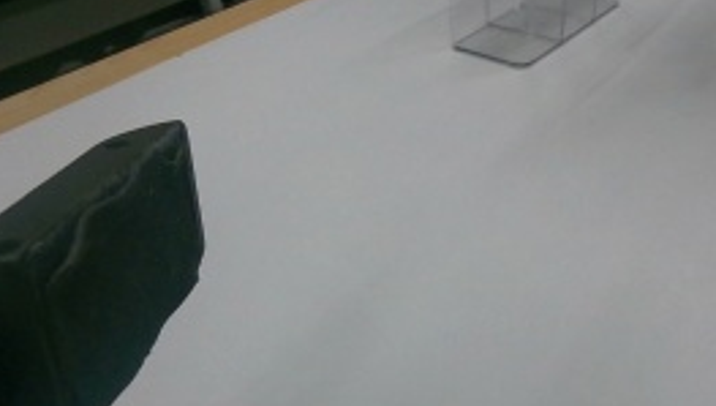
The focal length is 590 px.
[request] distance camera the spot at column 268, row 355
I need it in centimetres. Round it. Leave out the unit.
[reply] 21
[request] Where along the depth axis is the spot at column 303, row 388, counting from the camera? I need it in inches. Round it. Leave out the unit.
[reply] 8
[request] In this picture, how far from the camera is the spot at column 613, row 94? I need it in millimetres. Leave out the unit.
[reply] 313
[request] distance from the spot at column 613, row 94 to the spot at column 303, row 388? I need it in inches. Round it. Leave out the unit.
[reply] 9
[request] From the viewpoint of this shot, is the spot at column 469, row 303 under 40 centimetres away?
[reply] Yes
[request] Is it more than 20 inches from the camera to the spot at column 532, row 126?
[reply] No
